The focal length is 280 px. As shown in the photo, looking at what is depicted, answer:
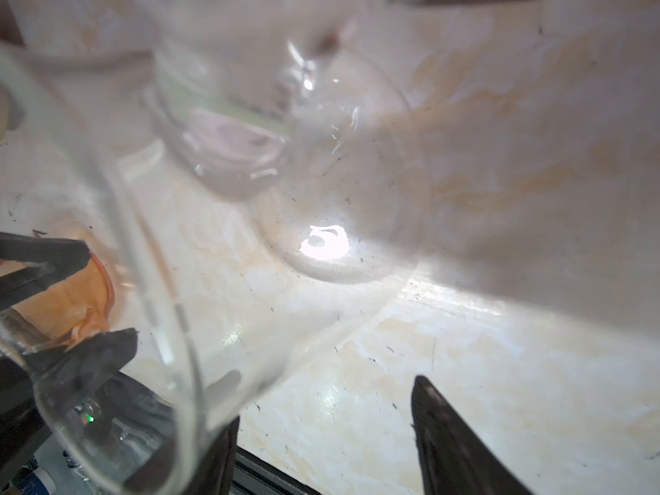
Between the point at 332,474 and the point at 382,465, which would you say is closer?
the point at 382,465

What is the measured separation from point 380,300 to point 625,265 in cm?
9.2

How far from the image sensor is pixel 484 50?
9.6cm

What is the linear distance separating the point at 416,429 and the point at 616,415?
91 millimetres

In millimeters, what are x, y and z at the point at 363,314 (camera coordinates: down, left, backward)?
(33, -18, -151)

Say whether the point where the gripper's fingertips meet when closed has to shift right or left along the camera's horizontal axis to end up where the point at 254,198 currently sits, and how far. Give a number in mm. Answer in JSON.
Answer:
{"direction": "left", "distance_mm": 40}

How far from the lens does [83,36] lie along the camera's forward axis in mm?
169

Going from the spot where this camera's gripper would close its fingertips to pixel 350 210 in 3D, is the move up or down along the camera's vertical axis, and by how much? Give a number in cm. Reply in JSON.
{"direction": "up", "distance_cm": 6.3}

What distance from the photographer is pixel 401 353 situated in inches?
5.90

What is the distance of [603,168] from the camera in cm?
9.4

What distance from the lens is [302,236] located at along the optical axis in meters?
0.15

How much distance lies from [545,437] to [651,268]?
84 millimetres

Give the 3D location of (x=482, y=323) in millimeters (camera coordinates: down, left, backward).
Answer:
(32, -69, -128)

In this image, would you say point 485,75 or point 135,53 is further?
point 135,53

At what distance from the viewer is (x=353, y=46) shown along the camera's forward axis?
0.364ft

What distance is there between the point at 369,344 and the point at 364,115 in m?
0.11

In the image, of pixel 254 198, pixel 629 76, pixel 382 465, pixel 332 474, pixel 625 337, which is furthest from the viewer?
pixel 332 474

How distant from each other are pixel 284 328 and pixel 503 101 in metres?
0.15

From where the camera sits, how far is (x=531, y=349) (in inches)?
4.83

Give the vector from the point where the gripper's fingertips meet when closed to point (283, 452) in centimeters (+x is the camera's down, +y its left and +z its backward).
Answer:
(10.3, 3.4, -12.6)

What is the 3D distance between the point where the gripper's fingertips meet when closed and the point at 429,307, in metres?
0.07

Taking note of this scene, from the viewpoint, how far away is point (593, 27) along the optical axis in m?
0.08

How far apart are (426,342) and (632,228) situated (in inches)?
3.43

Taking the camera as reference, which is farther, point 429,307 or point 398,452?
point 398,452

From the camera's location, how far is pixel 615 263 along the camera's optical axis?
4.00 inches

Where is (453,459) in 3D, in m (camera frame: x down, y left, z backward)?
(0.047, -0.029, -0.068)

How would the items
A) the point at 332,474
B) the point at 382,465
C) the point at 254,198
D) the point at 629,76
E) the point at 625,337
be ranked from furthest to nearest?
the point at 332,474 > the point at 382,465 > the point at 254,198 > the point at 625,337 > the point at 629,76
